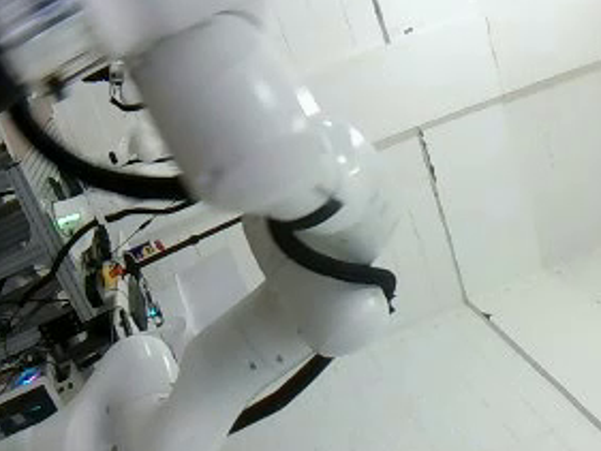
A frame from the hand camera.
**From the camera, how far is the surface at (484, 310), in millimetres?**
4268 millimetres

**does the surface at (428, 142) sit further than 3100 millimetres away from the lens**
Yep

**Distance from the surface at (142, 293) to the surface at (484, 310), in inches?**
81.7 inches

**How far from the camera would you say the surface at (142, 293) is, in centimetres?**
307.9 centimetres

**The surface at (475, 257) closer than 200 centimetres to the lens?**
Nope

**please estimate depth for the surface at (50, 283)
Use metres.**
2.710 metres

